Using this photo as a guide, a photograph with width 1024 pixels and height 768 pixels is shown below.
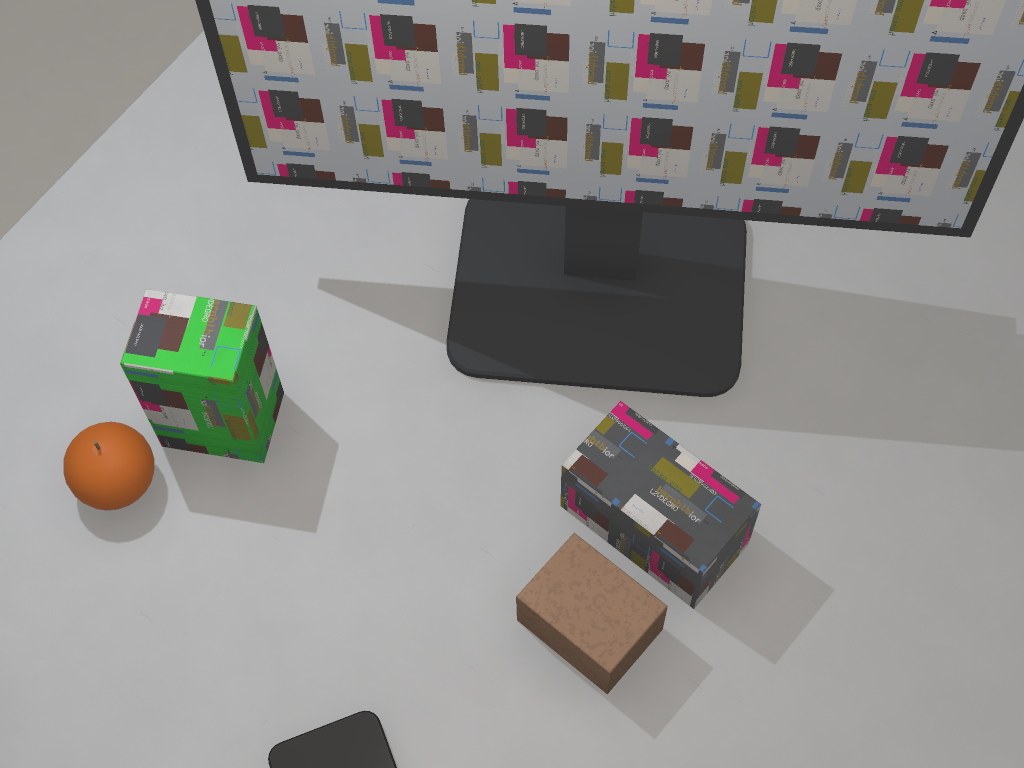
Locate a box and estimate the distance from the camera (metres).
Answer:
(657,503), 1.031 metres

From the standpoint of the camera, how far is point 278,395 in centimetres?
113.9

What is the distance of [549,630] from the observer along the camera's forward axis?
103.0cm

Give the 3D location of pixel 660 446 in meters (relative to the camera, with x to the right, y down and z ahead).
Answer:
(0.100, 0.042, 1.050)

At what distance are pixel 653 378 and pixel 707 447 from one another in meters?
0.065

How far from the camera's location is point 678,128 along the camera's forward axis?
99.6cm

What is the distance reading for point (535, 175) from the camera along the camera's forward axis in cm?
105.8

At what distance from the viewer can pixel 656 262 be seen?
119.1cm

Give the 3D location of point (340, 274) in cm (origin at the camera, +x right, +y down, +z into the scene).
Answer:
(-13.3, -8.5, 120.2)

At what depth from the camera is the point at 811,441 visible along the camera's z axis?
1130 mm

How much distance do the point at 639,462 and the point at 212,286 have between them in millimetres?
375

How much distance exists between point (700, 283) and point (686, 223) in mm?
55

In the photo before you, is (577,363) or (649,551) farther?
(577,363)

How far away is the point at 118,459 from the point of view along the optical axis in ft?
3.516

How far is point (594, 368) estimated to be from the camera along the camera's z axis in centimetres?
114.9

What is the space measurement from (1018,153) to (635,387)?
1.245ft

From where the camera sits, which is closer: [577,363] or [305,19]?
[305,19]

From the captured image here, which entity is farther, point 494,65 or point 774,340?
point 774,340
